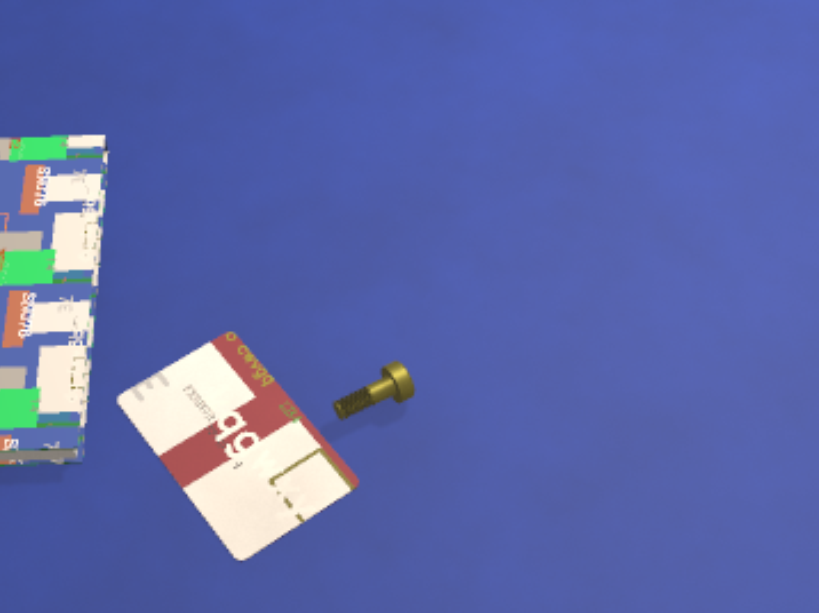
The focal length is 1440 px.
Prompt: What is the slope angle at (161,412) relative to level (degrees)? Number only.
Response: 0

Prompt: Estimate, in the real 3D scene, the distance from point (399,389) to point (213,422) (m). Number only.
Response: 0.071

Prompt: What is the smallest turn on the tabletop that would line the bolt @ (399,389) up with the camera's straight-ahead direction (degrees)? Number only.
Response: 57

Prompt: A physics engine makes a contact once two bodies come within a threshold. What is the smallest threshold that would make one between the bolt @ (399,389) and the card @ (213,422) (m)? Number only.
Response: 0.009

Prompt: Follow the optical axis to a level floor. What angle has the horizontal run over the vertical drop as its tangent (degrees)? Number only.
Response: 37

